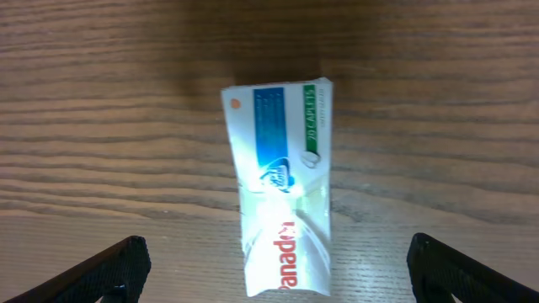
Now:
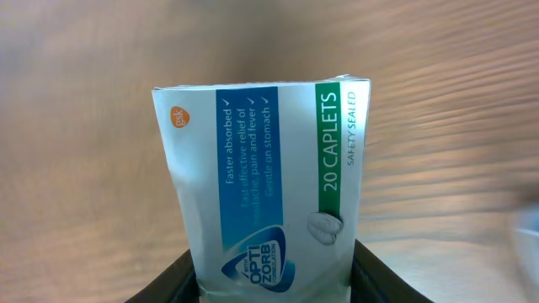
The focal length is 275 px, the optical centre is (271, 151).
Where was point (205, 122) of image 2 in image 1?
moved
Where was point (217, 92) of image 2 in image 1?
moved
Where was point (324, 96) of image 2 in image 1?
moved
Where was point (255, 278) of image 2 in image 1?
moved
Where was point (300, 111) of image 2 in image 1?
moved
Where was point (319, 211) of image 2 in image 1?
moved
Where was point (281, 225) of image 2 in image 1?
moved
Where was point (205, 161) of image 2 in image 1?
moved
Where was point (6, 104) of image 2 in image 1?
out of view
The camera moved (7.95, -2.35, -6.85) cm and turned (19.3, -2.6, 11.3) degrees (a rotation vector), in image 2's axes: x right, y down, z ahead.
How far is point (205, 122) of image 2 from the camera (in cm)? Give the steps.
Match in image 1: it moved, so can't triangulate
Depth ≈ 6.2 cm
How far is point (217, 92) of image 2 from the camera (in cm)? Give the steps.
Match in image 1: it moved, so can't triangulate
Depth ≈ 6.2 cm
